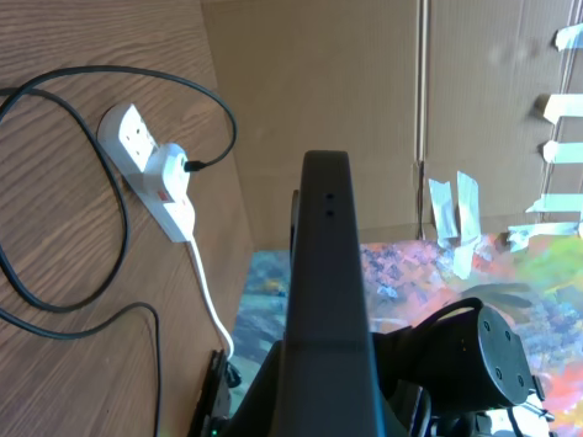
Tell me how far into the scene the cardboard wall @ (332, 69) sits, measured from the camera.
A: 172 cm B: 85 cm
B: 85 cm

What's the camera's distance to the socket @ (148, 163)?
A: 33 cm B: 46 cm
B: 46 cm

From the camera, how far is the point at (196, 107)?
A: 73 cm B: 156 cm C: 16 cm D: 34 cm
A: 73 cm

